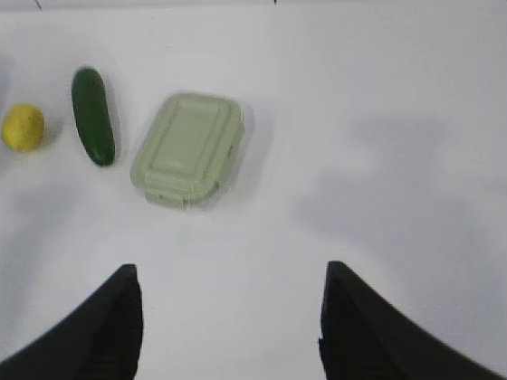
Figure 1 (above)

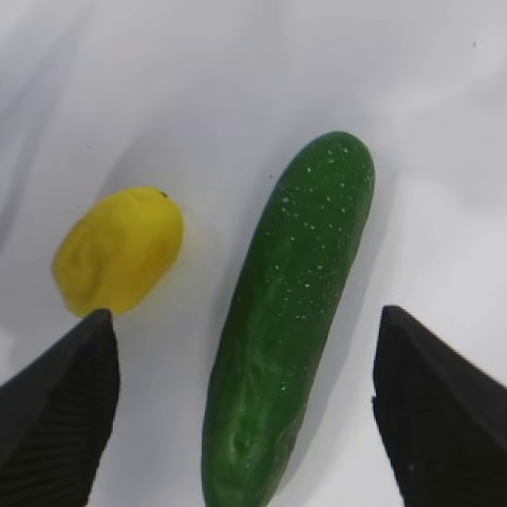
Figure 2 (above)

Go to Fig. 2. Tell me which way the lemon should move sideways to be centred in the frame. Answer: Right.
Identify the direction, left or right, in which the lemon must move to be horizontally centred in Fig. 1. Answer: Right.
